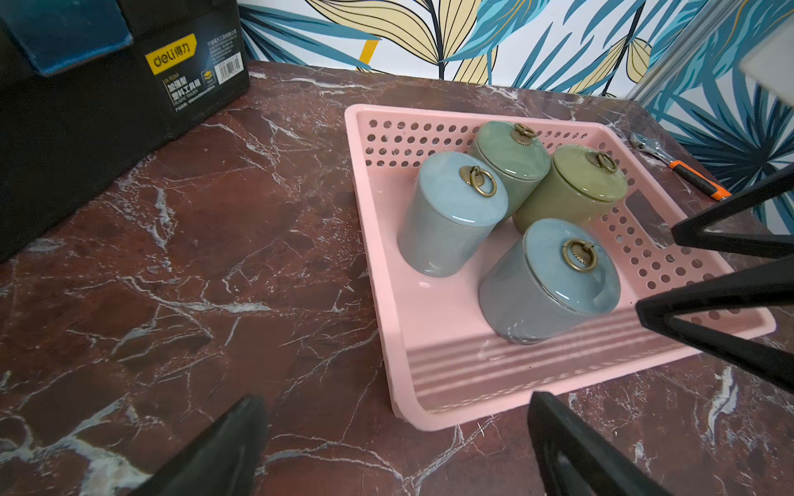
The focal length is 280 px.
nearest to tool tip (the green canister located at (508, 147) vs the pink basket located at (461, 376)): The pink basket.
the blue tea canister located at (459, 203) lateral displacement from the gripper axis: Right by 48 millimeters.
EE vertical move in image to aim at the blue tea canister located at (459, 203): Up.
